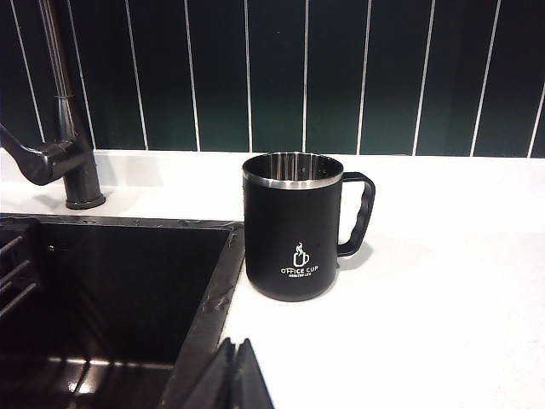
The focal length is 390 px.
Of the mug and the sink, the lower depth value goes to the mug.
A grasp on the mug requires a jaw opening of about 114 mm.
